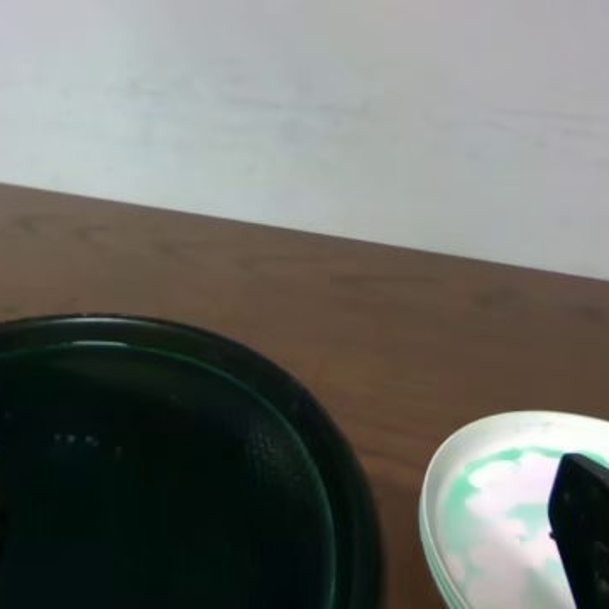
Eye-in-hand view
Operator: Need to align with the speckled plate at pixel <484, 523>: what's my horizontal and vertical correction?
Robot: Adjust 109 mm right and 148 mm down.
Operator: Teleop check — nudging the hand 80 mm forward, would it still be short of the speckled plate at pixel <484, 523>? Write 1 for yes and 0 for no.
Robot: 1
